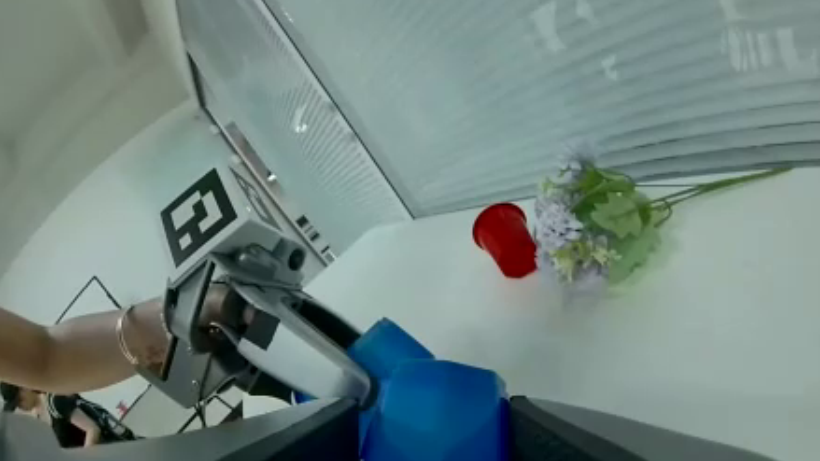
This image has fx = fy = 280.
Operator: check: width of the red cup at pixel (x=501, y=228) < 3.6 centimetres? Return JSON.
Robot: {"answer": false}
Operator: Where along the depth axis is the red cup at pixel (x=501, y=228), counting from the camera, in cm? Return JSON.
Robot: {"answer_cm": 32.1}
